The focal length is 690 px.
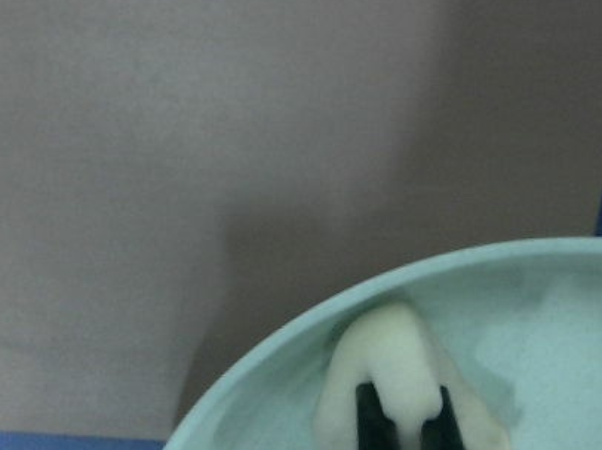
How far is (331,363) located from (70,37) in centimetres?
9.2

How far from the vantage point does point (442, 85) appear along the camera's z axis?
15.0 centimetres

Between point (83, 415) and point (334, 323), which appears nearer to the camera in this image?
point (334, 323)

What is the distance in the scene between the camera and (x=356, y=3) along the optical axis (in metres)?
0.144

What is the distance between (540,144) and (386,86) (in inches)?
1.51

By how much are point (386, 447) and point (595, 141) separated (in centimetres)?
8.3

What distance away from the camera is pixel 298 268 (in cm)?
16.6

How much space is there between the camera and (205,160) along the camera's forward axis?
15.8cm

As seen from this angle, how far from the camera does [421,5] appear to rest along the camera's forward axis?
14.4 centimetres

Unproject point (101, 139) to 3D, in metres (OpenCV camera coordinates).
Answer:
(-0.045, -0.019, 0.157)

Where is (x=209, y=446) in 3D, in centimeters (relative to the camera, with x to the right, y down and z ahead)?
(-2.1, 5.0, 16.2)

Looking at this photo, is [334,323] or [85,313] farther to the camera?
[85,313]

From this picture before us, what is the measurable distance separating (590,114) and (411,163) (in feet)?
0.139

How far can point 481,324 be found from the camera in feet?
0.536

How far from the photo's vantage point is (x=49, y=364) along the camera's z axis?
17.8cm

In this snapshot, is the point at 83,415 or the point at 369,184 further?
the point at 83,415

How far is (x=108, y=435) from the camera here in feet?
0.608

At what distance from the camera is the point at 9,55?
15.1cm

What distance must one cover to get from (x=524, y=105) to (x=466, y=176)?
2.1 centimetres

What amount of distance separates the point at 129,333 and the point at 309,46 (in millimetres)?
83

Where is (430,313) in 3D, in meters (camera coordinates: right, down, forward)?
(0.030, 0.020, 0.159)
